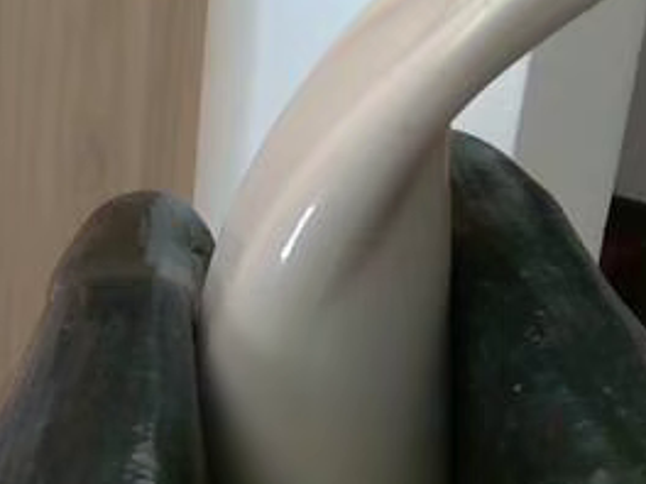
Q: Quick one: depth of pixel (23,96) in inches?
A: 37.9
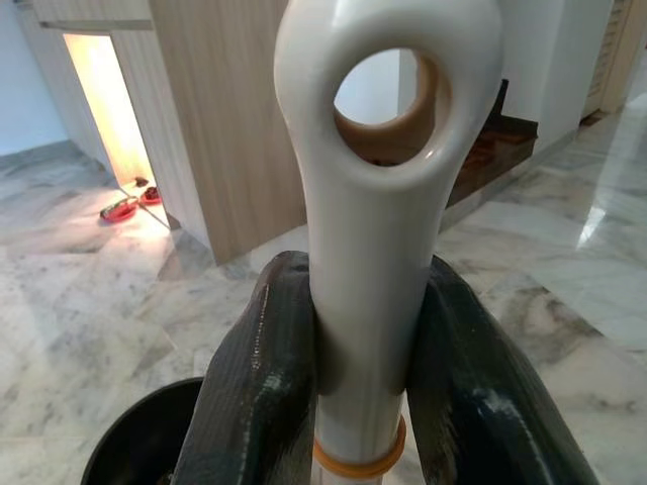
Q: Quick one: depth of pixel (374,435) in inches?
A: 3.5
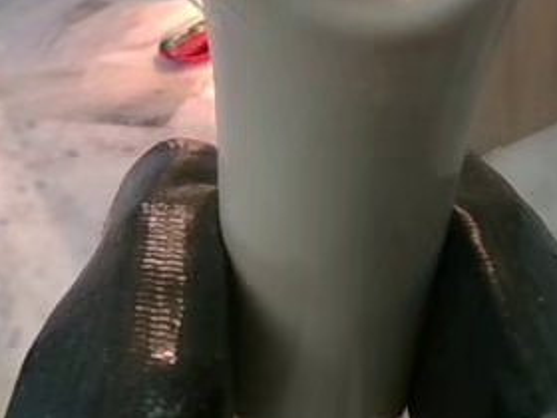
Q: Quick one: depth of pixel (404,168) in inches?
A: 2.5
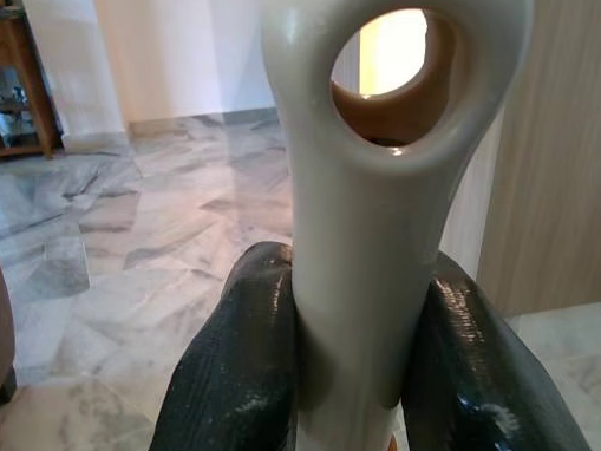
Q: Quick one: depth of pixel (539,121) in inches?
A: 38.0
